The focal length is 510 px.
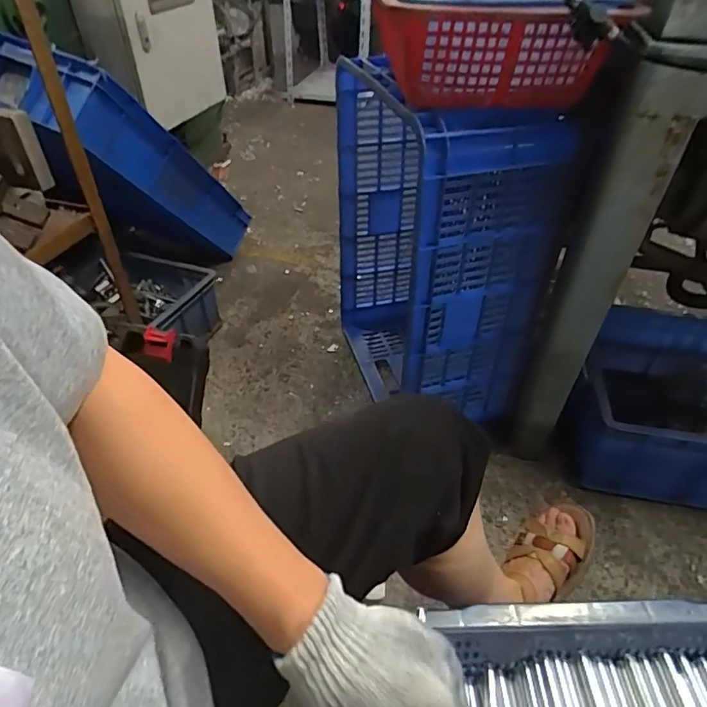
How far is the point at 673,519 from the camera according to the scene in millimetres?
876

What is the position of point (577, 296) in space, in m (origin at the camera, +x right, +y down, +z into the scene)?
(0.336, -0.085, 0.765)

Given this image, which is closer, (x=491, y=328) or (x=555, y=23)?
(x=555, y=23)

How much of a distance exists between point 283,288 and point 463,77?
95.5 cm

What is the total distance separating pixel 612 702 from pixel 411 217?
922mm

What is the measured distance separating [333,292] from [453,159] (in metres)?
0.832

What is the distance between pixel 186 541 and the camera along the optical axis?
300mm

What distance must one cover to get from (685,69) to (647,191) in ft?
0.502

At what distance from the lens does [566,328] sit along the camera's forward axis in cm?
80.5

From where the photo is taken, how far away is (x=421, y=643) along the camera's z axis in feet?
0.988

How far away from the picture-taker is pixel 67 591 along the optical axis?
18.7 centimetres

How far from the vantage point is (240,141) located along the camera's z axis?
93.73 inches

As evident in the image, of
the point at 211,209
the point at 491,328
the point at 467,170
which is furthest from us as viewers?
the point at 211,209

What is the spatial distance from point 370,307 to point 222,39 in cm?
125.4

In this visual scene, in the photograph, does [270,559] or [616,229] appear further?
[616,229]

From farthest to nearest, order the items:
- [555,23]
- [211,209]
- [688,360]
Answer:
[211,209], [688,360], [555,23]

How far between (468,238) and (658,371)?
693 mm

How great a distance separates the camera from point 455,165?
62.7 centimetres

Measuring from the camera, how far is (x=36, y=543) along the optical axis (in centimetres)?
18.2

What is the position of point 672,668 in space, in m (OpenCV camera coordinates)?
(0.256, 0.253, 0.409)

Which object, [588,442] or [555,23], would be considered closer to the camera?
[555,23]

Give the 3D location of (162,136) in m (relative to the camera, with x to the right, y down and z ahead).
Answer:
(-0.425, -0.484, 1.134)

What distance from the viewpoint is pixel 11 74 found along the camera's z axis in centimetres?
99.7
